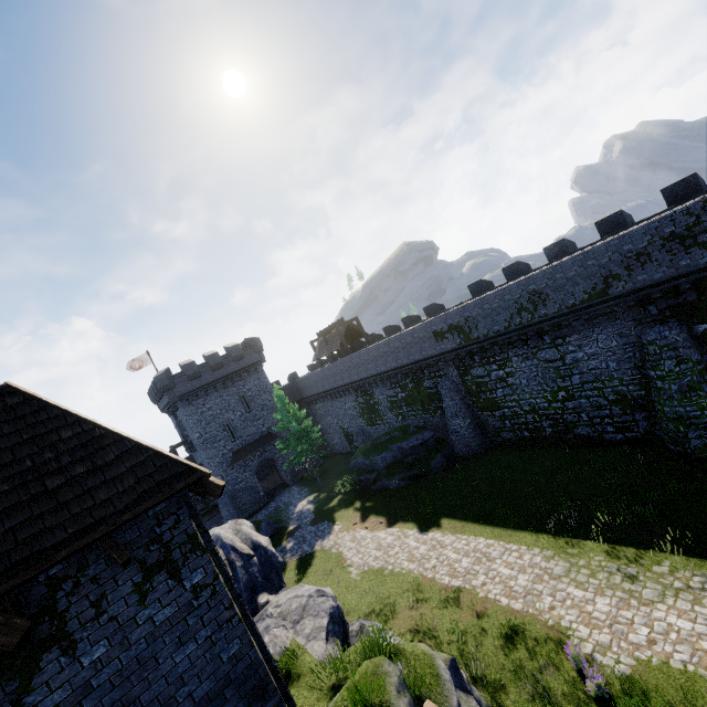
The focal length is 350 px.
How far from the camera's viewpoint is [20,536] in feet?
17.4

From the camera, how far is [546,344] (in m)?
20.5

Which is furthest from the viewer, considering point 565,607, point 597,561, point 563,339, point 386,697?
point 563,339

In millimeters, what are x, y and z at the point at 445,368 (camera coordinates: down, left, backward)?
(1130, -6992, -26797)

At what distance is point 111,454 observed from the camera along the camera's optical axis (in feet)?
21.0

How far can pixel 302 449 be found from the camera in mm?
33188

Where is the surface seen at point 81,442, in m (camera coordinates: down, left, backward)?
(1.62, 4.96, -6.43)

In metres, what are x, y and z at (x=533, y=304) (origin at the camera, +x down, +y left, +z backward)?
(-2.74, -10.01, -19.72)

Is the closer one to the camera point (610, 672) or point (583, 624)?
point (610, 672)

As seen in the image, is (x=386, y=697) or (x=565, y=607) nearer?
(x=386, y=697)

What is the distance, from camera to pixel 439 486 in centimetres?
2367

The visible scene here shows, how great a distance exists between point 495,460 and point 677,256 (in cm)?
1473

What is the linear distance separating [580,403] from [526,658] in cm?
1398

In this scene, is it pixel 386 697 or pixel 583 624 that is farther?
pixel 583 624

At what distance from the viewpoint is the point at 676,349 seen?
50.9ft

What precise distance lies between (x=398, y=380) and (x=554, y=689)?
22690 mm

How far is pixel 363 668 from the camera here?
25.7 feet

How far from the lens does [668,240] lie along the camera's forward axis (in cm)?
1466

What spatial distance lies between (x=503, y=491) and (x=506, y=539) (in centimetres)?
412

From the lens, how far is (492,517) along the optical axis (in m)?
18.1

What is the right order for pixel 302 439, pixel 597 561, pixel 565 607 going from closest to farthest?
pixel 565 607 < pixel 597 561 < pixel 302 439

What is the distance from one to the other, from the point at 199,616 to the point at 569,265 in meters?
19.9

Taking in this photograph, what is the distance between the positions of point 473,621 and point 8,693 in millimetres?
12869
